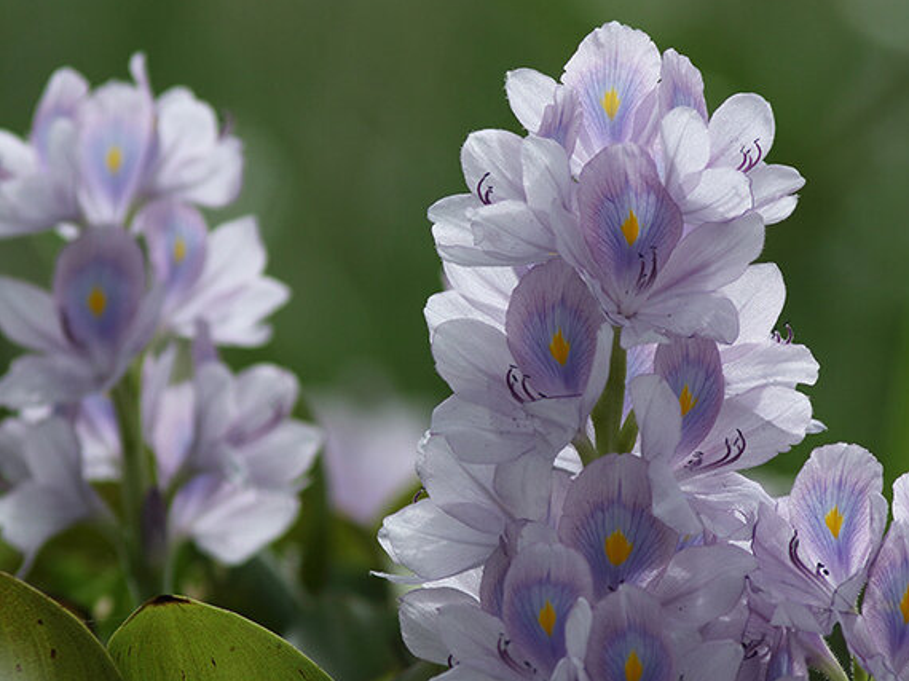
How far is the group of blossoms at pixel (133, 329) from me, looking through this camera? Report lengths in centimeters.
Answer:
58.9
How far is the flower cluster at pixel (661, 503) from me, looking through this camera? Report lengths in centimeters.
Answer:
43.9
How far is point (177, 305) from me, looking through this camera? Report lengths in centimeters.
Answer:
61.5
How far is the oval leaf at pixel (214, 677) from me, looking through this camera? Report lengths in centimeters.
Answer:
47.4
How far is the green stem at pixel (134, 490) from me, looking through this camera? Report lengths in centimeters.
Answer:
60.4
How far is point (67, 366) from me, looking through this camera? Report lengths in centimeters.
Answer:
59.1
